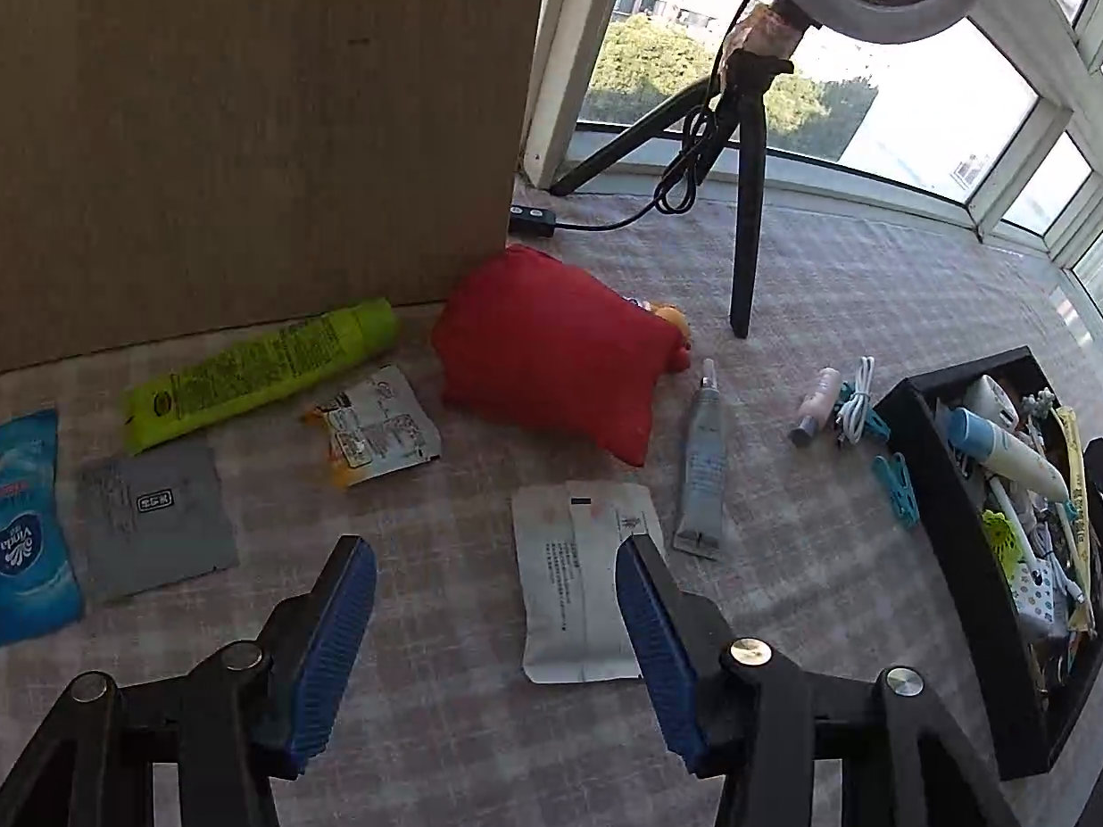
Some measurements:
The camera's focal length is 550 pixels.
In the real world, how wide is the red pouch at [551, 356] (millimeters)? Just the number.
113

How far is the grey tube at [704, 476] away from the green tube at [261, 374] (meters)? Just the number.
0.234

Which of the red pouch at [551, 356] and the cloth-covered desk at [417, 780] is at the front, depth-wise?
cloth-covered desk

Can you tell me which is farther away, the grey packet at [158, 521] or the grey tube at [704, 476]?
grey tube

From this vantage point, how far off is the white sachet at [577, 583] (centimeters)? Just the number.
23.9

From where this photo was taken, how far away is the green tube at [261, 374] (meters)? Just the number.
0.253

